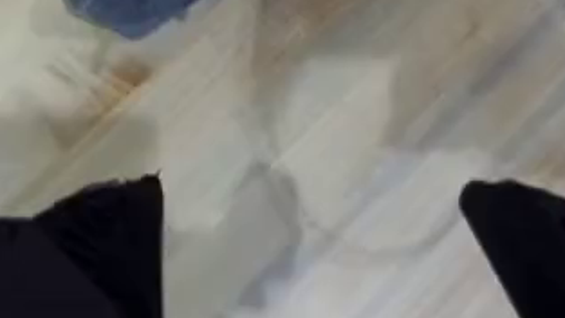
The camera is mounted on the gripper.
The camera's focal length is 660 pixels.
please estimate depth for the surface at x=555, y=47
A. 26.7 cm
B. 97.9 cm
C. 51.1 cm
C.
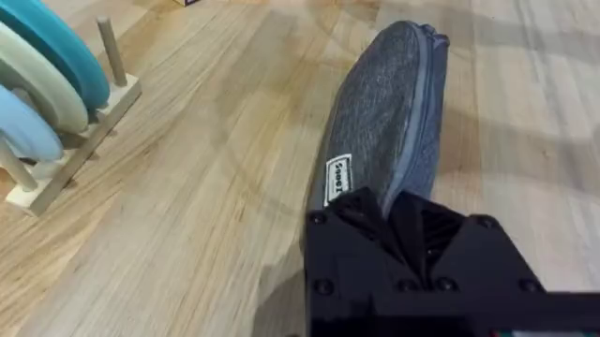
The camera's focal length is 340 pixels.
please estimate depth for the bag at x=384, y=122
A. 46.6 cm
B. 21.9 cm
B.
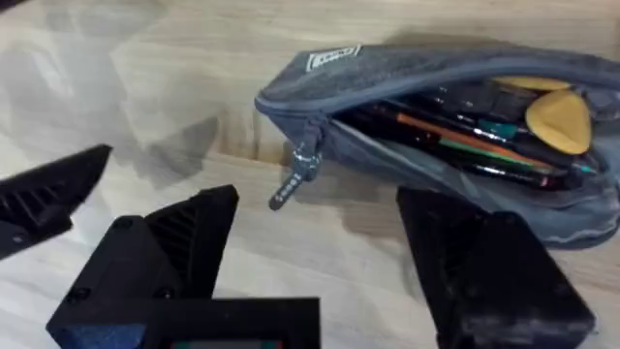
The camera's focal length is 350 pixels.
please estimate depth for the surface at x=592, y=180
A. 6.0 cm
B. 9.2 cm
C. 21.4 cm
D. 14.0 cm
C.
